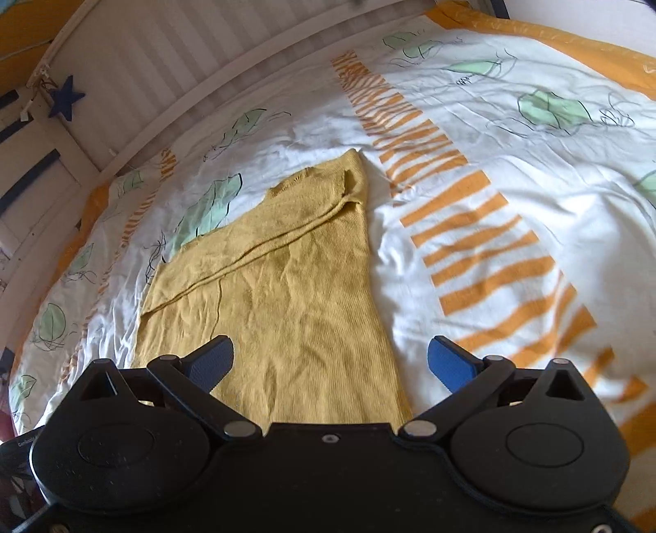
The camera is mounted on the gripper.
estimated depth of the surface at (490, 71) = 16.3 inches
the surface at (114, 419)–the surface at (373, 107) distance = 24.1 inches
range to the surface at (556, 330) = 6.0 inches
the surface at (142, 116) camera distance = 43.4 inches
more distant of the surface at (181, 217) / the surface at (114, 419) = The surface at (181, 217)
the surface at (148, 173) z-depth = 45.5 inches
estimated depth of the surface at (373, 107) = 21.0 inches
